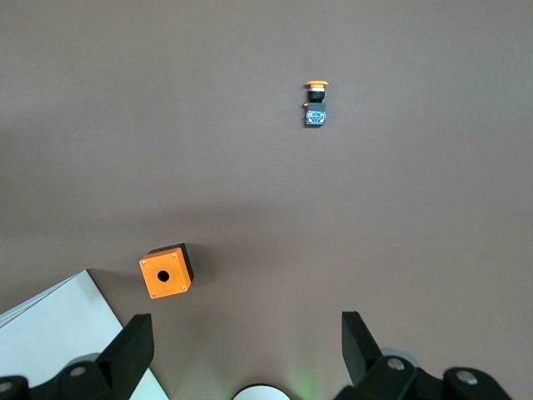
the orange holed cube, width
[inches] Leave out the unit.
3.4
